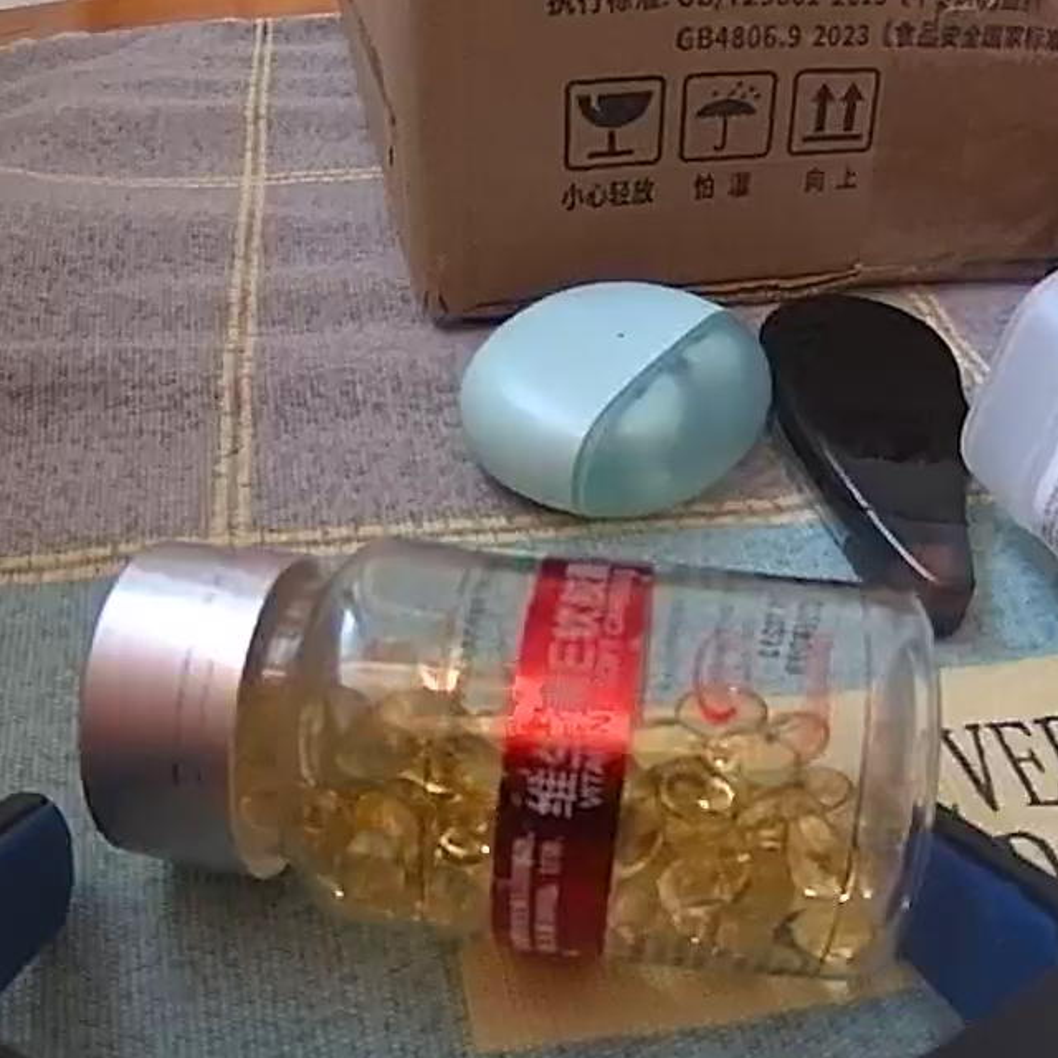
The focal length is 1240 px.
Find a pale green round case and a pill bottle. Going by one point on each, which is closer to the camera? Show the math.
Pale green round case: at (604, 400), depth ≈ 20.3 cm
Pill bottle: at (557, 759), depth ≈ 12.0 cm
Comparison: 12.0 < 20.3
Closer: pill bottle
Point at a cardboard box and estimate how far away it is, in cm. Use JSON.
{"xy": [741, 65], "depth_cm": 23.1}
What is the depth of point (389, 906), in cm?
12.7
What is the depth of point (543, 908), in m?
0.121
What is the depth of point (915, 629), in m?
0.128
